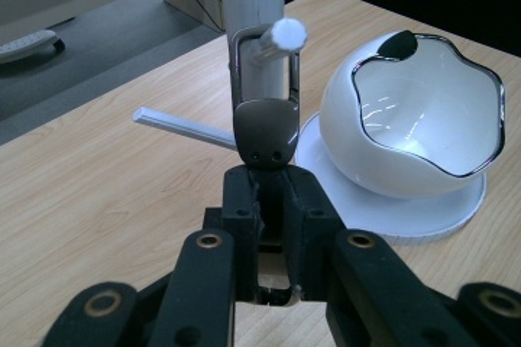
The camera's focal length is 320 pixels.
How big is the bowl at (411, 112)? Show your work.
True span ≈ 13.4 cm
Opposite edges: (320, 114), (504, 114)
Span in pixels = 504 − 320 = 184 px
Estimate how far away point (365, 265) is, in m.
0.064
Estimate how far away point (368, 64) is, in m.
0.230
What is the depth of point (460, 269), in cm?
23.9
